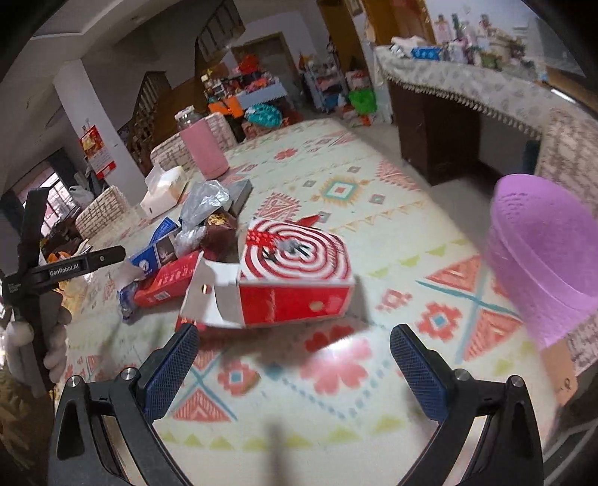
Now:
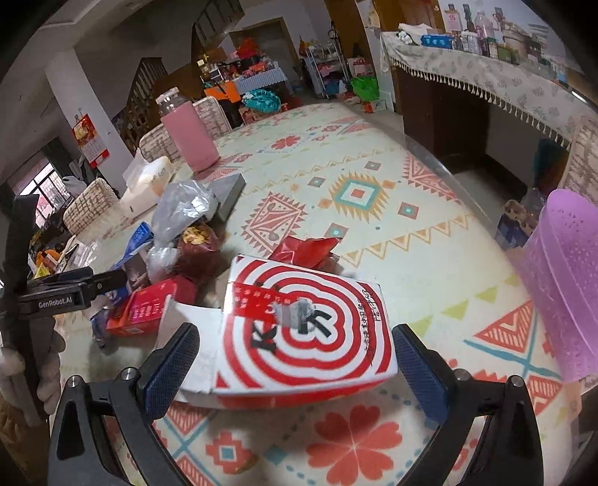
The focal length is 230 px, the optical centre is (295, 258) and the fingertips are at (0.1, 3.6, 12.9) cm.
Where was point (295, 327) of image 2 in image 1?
[287, 251]
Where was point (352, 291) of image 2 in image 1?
[324, 237]
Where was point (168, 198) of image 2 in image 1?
[194, 193]
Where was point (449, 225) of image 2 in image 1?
[408, 207]
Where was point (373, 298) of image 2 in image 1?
[338, 242]
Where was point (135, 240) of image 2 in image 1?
[160, 232]
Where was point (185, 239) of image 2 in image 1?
[209, 221]
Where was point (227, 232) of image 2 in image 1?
[239, 223]
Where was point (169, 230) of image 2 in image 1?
[196, 216]
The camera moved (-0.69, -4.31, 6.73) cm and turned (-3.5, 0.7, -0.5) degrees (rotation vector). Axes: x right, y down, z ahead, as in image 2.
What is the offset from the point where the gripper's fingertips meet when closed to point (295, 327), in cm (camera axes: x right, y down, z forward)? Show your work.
Match in image 1: (287, 251)
Lens distortion: small
Without the rotation = (287, 251) rotated by (3.5, -0.7, 0.5) degrees = (284, 237)
Parallax in y = 237 − 327 = -90 px
Pixels from centre = 237 − 258 = -21 px
Depth = (focal length × move down − pixels from centre × move ahead) / parallax = (230 × (-4.31) − (-21) × 6.73) / (-90) = (-991.3 − (-141.33)) / (-90) = -849.97 / (-90) = 9.4 cm
Right of the camera = (x − centre x) × depth / focal length = (295 − 295) × 9.4 / 230 = 0.0 cm
Down from the camera = (y − centre y) × depth / focal length = (327 − 258) × 9.4 / 230 = 2.8 cm
Offset = (right, down, depth) − fingertips = (0.0, 2.8, 9.4) − (0.1, 3.6, 12.9) = (-0.1, -0.8, -3.5) cm
Between the fingers? maybe
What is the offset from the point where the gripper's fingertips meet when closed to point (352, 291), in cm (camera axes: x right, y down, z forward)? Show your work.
Match in image 1: (324, 237)
Lens distortion: small
Without the rotation = (324, 237) rotated by (3.5, -0.7, 0.5) degrees = (322, 223)
Parallax in y = 223 − 291 = -68 px
Pixels from centre = 223 − 258 = -35 px
Depth = (focal length × move down − pixels from centre × move ahead) / parallax = (230 × (-4.31) − (-35) × 6.73) / (-68) = (-991.3 − (-235.55)) / (-68) = -755.75 / (-68) = 11.1 cm
Right of the camera = (x − centre x) × depth / focal length = (352 − 295) × 11.1 / 230 = 2.8 cm
Down from the camera = (y − centre y) × depth / focal length = (291 − 258) × 11.1 / 230 = 1.6 cm
Offset = (right, down, depth) − fingertips = (2.8, 1.6, 11.1) − (0.1, 3.6, 12.9) = (2.7, -2.0, -1.8) cm
Between the fingers? no
